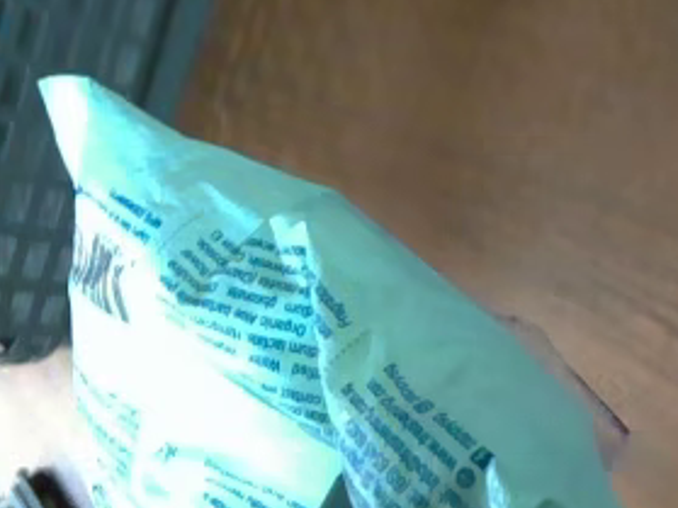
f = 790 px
depth of point column 387, row 480: 7.7 centimetres
distance point column 436, row 115 to point column 205, row 319: 32.3 centimetres
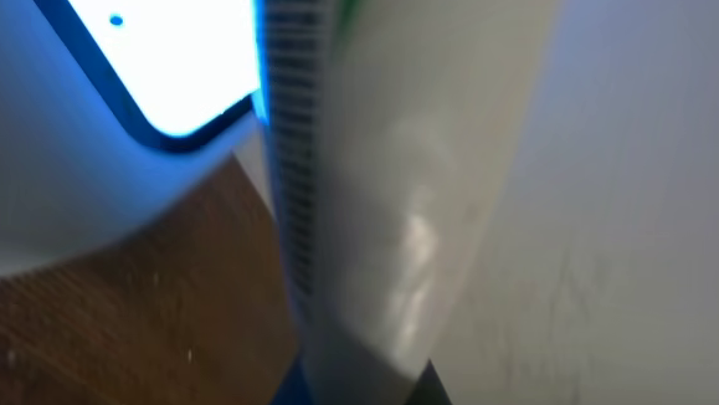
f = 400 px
depth of point column 714, row 225: 24.1 centimetres
distance point column 122, row 178 to point column 56, row 159: 1.3 centimetres
